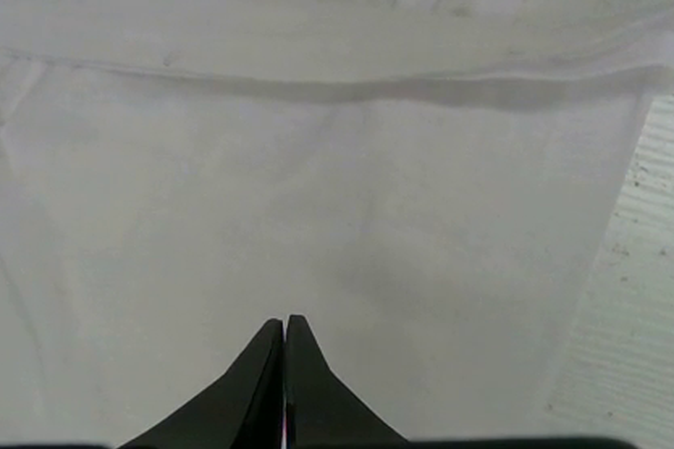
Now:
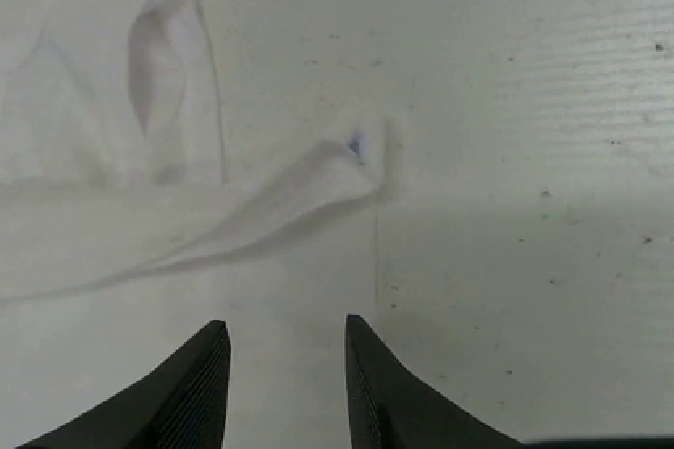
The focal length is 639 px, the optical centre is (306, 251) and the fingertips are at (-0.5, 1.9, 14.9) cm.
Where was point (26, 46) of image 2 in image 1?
out of view
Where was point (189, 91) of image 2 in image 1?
out of view
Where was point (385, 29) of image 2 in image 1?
out of view
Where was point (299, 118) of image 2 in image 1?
[600, 2]
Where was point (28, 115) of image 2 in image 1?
out of view
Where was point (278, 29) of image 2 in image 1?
out of view
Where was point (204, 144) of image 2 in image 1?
out of view
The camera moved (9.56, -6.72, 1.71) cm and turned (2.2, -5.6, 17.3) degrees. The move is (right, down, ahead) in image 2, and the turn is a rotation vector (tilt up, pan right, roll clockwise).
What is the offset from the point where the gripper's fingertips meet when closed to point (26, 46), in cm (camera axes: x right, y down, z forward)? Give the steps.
Same point in image 1: out of view, so can't triangulate
Estimated depth ≈ 23.8 cm
Right of the camera ≈ -10.6 cm
Down from the camera ≈ -7.7 cm
From the fingertips = (right, down, depth) - fingertips = (-10.6, -7.7, 23.8) - (-0.5, 1.9, 14.9) = (-10.1, -9.6, 8.9) cm
Is that point where the fingertips would close? no
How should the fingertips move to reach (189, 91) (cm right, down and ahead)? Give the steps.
Same point in image 1: out of view, so can't triangulate
Estimated depth ≈ 21.0 cm
Right of the camera = (x - centre x) * depth / focal length = (189 - 306) * 21.0 / 639 = -3.8 cm
Down from the camera = (y - centre y) * depth / focal length = (91 - 251) * 21.0 / 639 = -5.3 cm
From the fingertips = (right, down, depth) - fingertips = (-3.8, -5.3, 21.0) - (-0.5, 1.9, 14.9) = (-3.3, -7.2, 6.1) cm
Is that point where the fingertips would close? no
